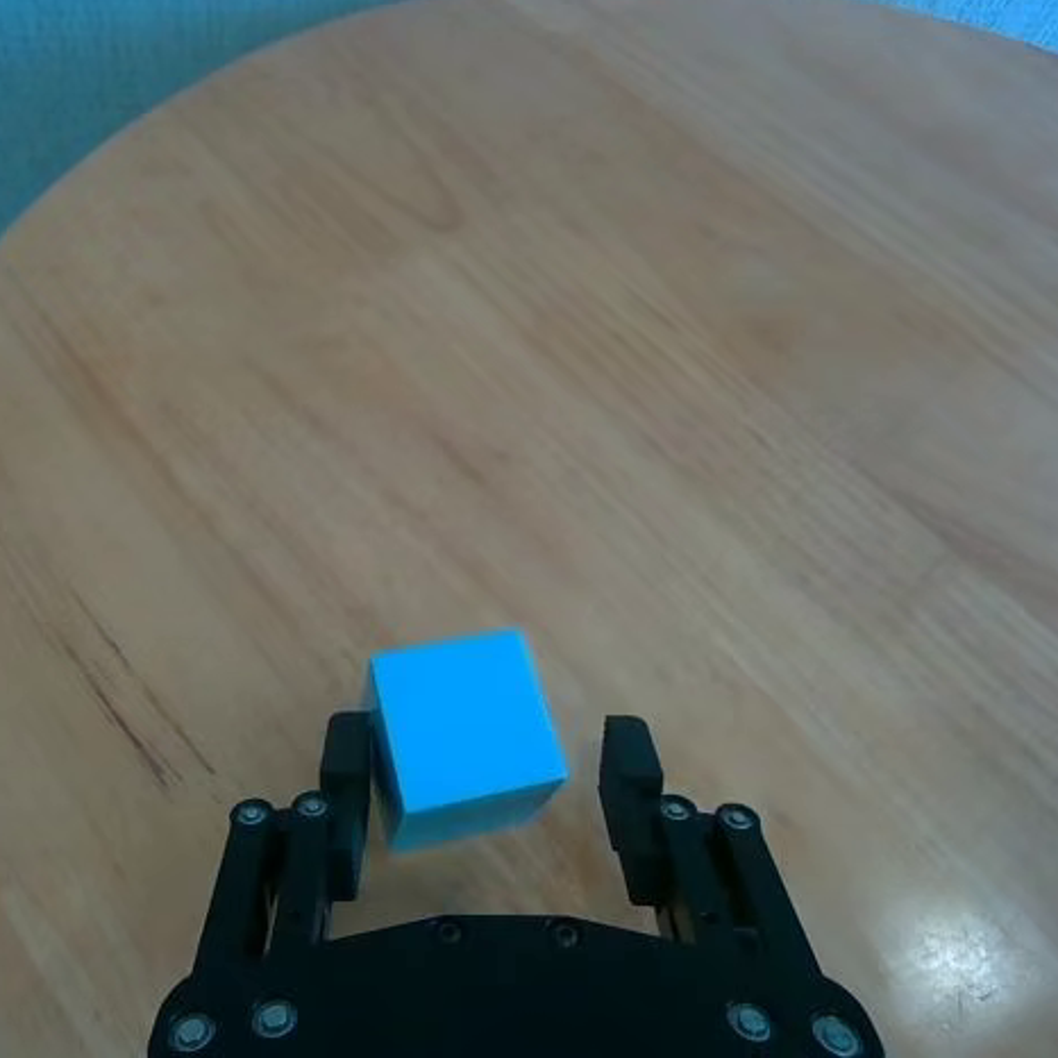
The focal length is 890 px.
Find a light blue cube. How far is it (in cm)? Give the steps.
Position in the image: (471, 752)
Edge pixels: (444, 640), (483, 832)
Apparent span = √((483 - 444)² + (832 - 640)²) = 196 px
Physical span ≈ 3.8 cm
Depth = focal length · physical span / apparent span = 890 · 3.8 / 196 = 17.3 cm
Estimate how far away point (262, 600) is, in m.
0.20
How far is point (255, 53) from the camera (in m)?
0.31
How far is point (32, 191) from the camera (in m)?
0.41
